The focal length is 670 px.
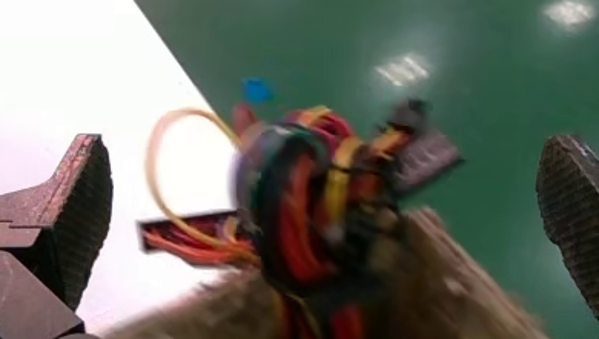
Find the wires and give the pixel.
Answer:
(304, 203)

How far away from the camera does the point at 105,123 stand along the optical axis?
2.203ft

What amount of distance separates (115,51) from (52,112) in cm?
11.2

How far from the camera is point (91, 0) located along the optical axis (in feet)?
2.611

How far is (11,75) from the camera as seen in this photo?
69.7cm

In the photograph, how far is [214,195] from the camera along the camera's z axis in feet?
2.064

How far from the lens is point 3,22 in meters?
0.751

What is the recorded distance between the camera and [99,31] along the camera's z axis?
76.1 centimetres

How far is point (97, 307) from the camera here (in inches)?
21.36

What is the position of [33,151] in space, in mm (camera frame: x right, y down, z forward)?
(-257, -18, 637)

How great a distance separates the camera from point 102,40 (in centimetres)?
75.1

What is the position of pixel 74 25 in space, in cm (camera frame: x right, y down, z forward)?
(-26.3, -16.9, 76.3)
